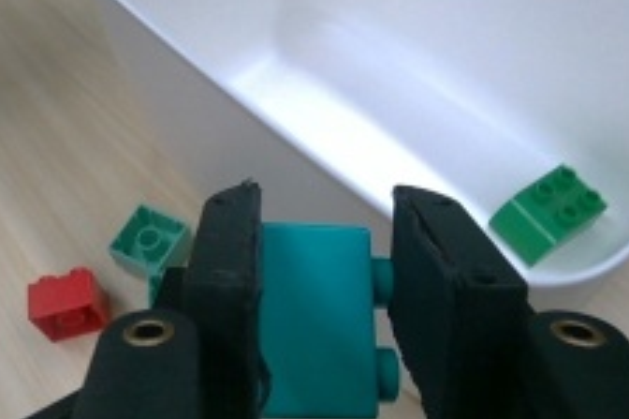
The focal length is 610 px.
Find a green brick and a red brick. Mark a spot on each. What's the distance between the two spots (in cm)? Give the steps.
Green brick: at (548, 209), depth ~ 30.7 cm
Red brick: at (68, 305), depth ~ 28.9 cm
Gap across the image ~ 24.0 cm
Depth gap = 30.7 - 28.9 = 1.8 cm
Total distance = sqrt(gap across the image**2 + depth gap**2) = sqrt(24.0**2 + 1.8**2) = 24.1 cm
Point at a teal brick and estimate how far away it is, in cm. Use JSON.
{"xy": [318, 321], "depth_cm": 9.4}
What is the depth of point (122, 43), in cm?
26.7
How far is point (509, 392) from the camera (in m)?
0.076
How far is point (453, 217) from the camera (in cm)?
9.1
